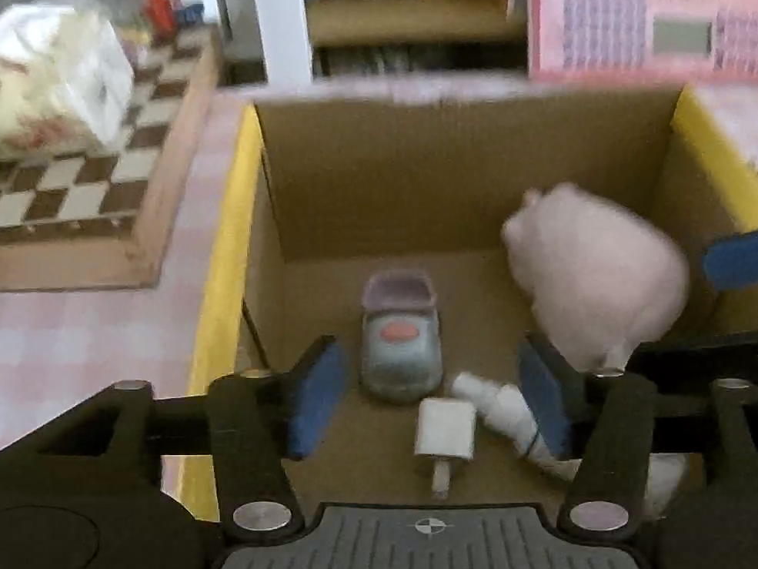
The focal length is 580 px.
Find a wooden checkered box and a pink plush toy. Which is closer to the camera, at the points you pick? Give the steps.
Wooden checkered box: pixel (91, 221), depth: about 30.3 cm
Pink plush toy: pixel (604, 276), depth: about 25.9 cm
Depths: 25.9 < 30.3
Answer: pink plush toy
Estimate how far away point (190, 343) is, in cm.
30.3
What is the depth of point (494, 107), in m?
0.284
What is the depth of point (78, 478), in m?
0.060
